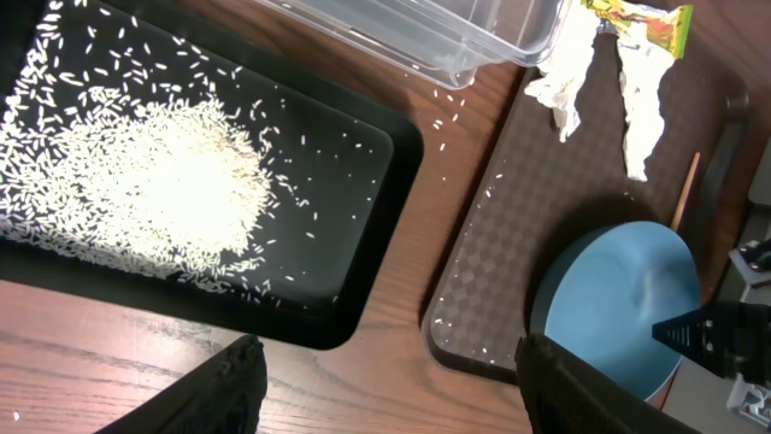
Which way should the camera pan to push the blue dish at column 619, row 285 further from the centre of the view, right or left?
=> left
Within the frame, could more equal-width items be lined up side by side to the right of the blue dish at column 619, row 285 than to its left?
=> no
